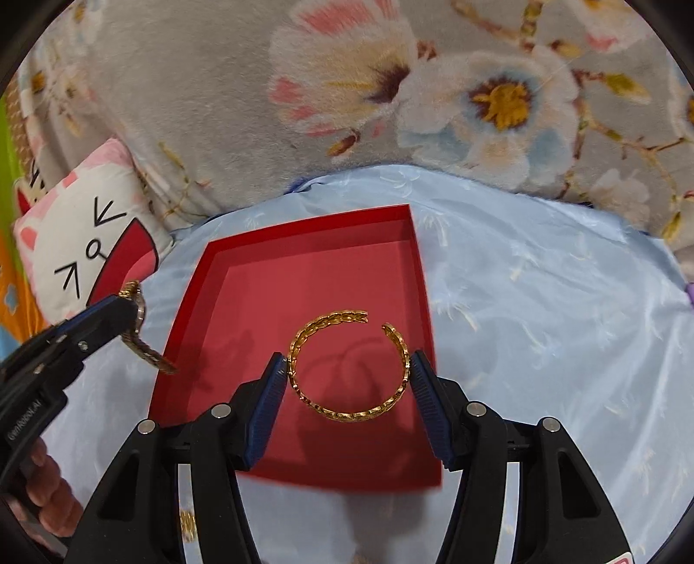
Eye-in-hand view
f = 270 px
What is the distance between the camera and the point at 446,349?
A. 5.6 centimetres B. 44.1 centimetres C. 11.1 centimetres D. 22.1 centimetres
D
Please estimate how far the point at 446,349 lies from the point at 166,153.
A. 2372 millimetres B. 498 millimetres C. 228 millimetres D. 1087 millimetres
B
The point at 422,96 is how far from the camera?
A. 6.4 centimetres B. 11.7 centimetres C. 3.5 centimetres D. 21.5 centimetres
D
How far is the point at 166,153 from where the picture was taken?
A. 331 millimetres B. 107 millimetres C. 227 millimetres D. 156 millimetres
A
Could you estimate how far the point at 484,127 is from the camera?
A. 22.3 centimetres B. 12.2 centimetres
A
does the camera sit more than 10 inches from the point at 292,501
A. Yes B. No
B
